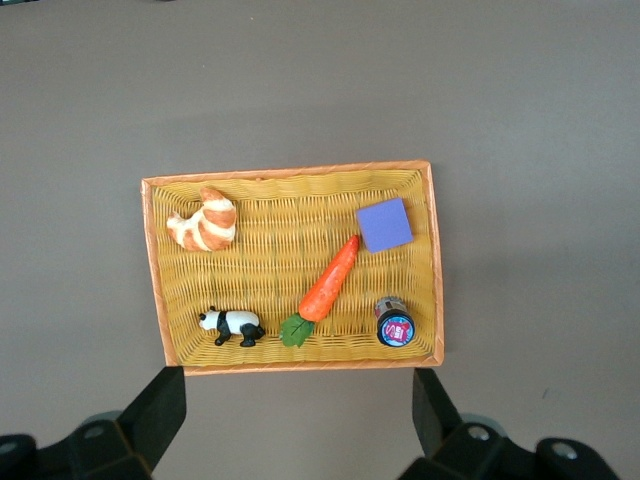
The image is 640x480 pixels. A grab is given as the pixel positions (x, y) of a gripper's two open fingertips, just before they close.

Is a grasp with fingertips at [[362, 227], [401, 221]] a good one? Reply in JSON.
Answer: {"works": false, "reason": "too_narrow"}

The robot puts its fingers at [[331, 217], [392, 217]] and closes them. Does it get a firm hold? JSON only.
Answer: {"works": false, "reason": "finger_hits_object"}

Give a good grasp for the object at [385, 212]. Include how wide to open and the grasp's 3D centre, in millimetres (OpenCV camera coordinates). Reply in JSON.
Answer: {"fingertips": [[353, 233], [410, 215]], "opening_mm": 85, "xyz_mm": [83, -28, 549]}

